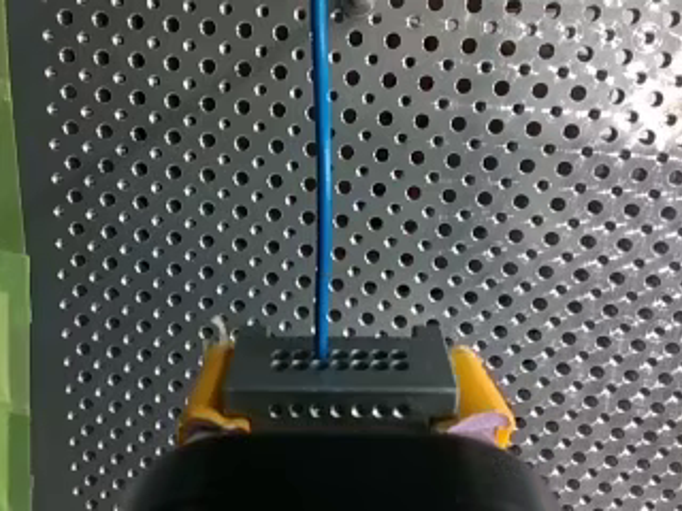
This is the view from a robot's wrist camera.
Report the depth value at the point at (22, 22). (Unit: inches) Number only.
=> 14.1
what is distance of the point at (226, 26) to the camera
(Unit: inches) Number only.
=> 13.8
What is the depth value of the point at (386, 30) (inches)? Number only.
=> 13.6
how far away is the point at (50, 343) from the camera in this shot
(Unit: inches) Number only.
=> 16.2
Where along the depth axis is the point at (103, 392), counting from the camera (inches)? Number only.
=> 16.6
